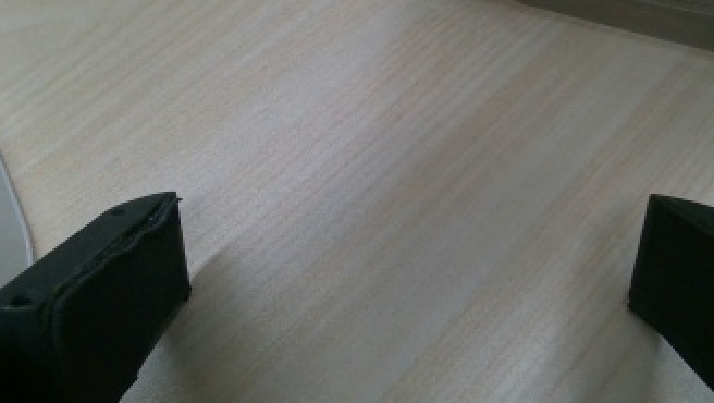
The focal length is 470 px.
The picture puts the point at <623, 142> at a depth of 4.6 inches.
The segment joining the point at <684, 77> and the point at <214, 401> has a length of 5.5 inches.
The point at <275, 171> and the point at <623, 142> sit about 3.4 inches from each other.
